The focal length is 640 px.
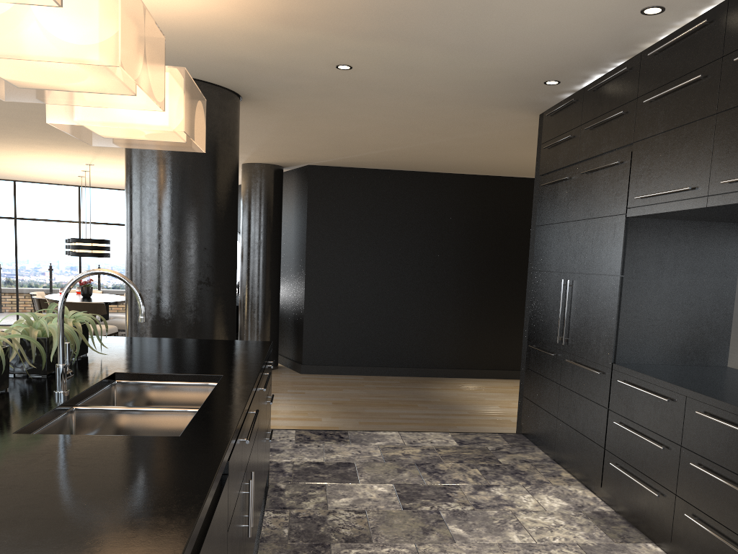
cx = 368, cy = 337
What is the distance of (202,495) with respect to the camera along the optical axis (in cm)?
128

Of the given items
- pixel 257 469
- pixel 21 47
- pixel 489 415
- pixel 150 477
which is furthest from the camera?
pixel 489 415

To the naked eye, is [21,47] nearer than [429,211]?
Yes

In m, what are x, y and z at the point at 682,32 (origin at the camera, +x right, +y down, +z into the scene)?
(1.49, -1.46, 3.03)

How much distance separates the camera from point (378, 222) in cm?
837

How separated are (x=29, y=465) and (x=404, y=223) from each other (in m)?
7.33

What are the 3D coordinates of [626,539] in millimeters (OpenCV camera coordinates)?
(1293, 1008, 3192)

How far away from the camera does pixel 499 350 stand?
28.7 feet

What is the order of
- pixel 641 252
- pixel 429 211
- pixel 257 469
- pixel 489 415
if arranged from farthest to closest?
pixel 429 211
pixel 489 415
pixel 641 252
pixel 257 469

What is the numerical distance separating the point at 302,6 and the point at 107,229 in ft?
35.7

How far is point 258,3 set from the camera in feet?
9.92

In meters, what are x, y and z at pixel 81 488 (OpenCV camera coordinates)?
(-0.58, 0.31, 1.29)

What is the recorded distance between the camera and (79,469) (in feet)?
4.58

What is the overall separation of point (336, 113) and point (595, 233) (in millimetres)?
2459

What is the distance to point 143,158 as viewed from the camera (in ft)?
14.2

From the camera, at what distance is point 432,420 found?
6303mm

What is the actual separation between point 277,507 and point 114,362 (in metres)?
1.20

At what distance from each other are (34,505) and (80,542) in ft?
0.69

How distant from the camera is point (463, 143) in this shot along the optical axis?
628 cm

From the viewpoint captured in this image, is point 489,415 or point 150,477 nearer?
point 150,477

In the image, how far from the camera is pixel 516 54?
3.58 metres

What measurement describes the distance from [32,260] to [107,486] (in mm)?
12518

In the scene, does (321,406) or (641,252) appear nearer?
(641,252)
